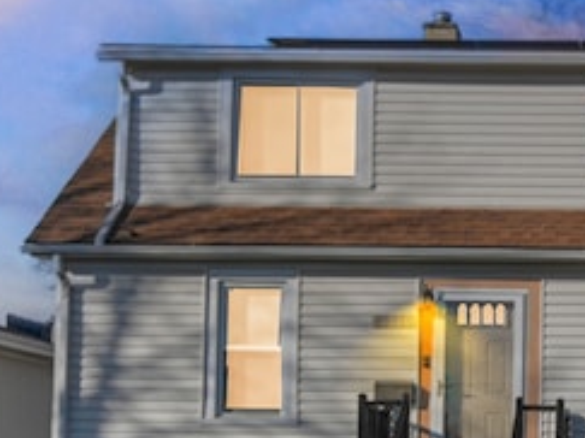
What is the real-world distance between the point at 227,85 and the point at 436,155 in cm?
227

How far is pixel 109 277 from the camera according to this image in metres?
16.8

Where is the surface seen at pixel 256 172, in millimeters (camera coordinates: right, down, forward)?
(-366, -482, 17376)

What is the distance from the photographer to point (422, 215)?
16.9m

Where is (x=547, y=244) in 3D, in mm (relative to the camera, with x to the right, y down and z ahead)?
(2479, 243, 16145)

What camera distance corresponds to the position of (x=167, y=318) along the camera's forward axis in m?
16.8

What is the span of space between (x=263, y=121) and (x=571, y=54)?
128 inches

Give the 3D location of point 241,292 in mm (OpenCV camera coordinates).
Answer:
(-501, 735, 16844)

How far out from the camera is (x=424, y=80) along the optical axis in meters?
17.2

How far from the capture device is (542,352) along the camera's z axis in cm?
1628

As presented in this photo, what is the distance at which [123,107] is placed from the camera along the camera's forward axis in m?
17.5

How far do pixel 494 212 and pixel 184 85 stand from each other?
3.46 meters

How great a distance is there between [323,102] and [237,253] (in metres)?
1.96

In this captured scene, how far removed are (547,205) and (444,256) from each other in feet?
4.52

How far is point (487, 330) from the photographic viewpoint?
649 inches

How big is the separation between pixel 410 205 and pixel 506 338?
1.72m

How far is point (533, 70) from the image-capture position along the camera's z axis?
16995 millimetres

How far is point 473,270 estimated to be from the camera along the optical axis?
16.5m
